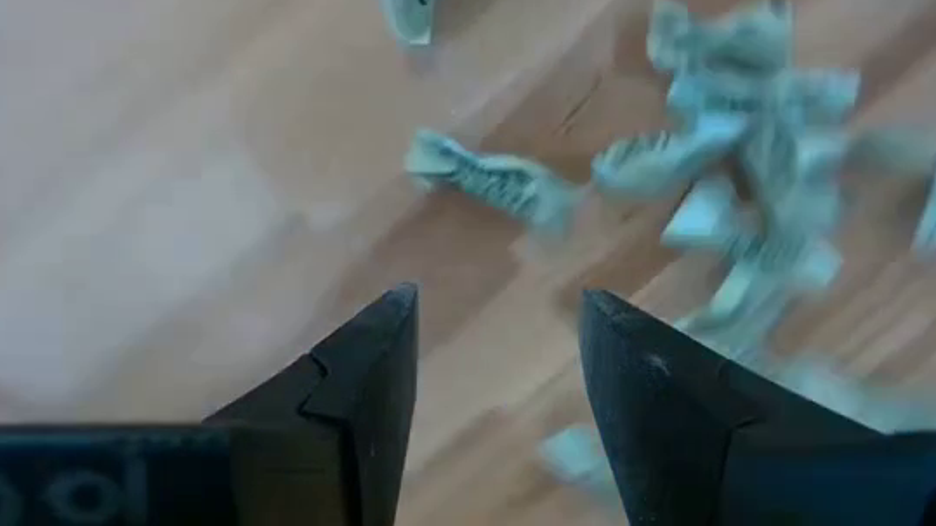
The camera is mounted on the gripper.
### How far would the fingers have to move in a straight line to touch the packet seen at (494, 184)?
85 mm

